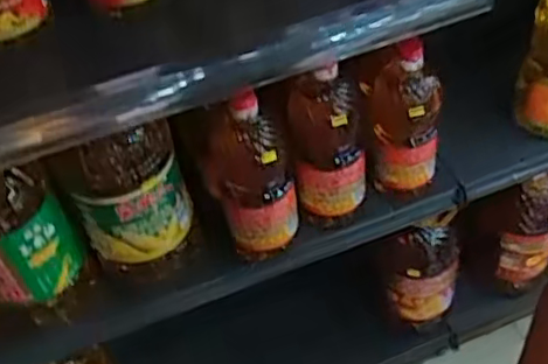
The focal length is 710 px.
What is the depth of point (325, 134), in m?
0.955
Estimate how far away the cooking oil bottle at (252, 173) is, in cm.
98.0
